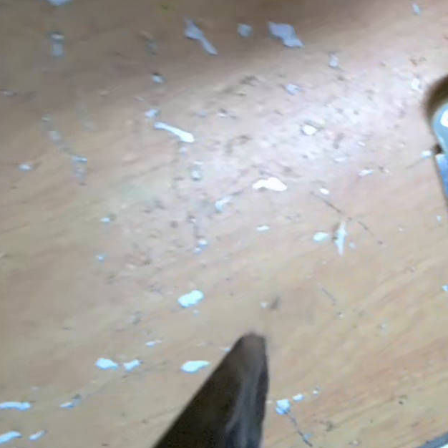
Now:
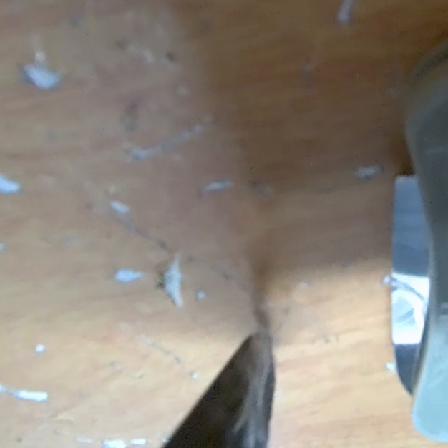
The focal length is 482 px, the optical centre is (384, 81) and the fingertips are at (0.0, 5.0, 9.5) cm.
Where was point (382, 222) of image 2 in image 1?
[436, 180]
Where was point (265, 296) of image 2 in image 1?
[382, 239]
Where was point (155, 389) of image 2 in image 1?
[318, 333]
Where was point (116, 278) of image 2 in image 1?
[314, 238]
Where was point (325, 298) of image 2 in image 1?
[408, 236]
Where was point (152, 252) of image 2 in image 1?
[333, 217]
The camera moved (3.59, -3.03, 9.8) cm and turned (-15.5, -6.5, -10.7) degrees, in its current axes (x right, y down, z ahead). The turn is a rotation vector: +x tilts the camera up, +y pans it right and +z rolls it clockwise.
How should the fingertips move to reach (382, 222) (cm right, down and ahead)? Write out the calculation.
In image 1: (436, 180)
Lens distortion: small
With the camera's turn undone = (436, 180) rotated by (15.5, 6.5, 10.7) degrees = (483, 62)
Parallax in y = 62 - 222 = -160 px
Pixels from centre = 62 - 81 = -19 px
Depth = (focal length * move down - pixels from centre * move ahead) / parallax = (482 * (-3.03) - (-19) * 9.8) / (-160) = (-1460.46 - (-186.2)) / (-160) = -1274.26 / (-160) = 8.0 cm
Right of the camera = (x - centre x) * depth / focal length = (382 - 384) * 8.0 / 482 = 0.0 cm
Down from the camera = (y - centre y) * depth / focal length = (222 - 81) * 8.0 / 482 = 2.3 cm
From the fingertips = (right, down, depth) - fingertips = (0.0, 2.3, 8.0) - (0.0, 5.0, 9.5) = (0.0, -2.7, -1.5) cm
If I closed now, would that point be between the fingertips? no
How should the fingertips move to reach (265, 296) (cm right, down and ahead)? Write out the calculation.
In image 1: (382, 239)
Lens distortion: small
With the camera's turn undone = (382, 239) rotated by (15.5, 6.5, 10.7) degrees = (419, 106)
Parallax in y = 106 - 296 = -190 px
Pixels from centre = 106 - 81 = 25 px
Depth = (focal length * move down - pixels from centre * move ahead) / parallax = (482 * (-3.03) - 25 * 9.8) / (-190) = (-1460.46 - 245) / (-190) = -1705.46 / (-190) = 9.0 cm
Right of the camera ~ -2.2 cm
Down from the camera ~ 3.7 cm
From the fingertips = (right, down, depth) - fingertips = (-2.2, 3.7, 9.0) - (0.0, 5.0, 9.5) = (-2.2, -1.3, -0.5) cm
If I closed now, would that point be between the fingertips? maybe
